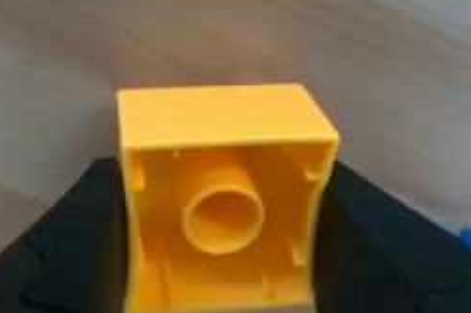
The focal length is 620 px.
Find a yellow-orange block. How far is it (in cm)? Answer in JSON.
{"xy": [226, 147], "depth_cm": 9.6}
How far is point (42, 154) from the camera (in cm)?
11.6
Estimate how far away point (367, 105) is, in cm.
11.7
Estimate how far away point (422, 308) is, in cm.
6.0
